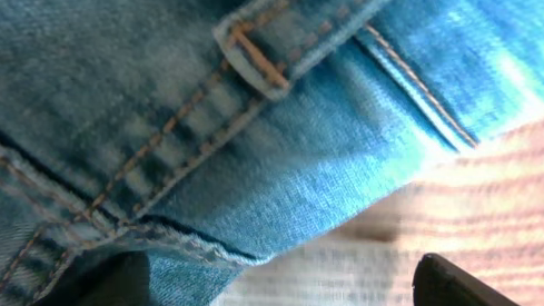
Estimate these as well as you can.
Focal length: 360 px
What's the camera's distance to the point at x=523, y=253, in metres? No need to be exact. Just the number. 0.11
The point at x=365, y=287 — depth, in metres? No need to be exact. Just the number. 0.11
Judging from the image, how far is the point at x=495, y=226 from the point at x=365, y=287, in metres? No need to be exact. Just the number. 0.04
how far is the point at x=523, y=253 from the point at x=493, y=171 in real life
(in metres) No need to be exact. Just the number. 0.03
Tell me the distance from the camera to the point at x=455, y=205. (in metres) No need to be exact. Just the number. 0.11
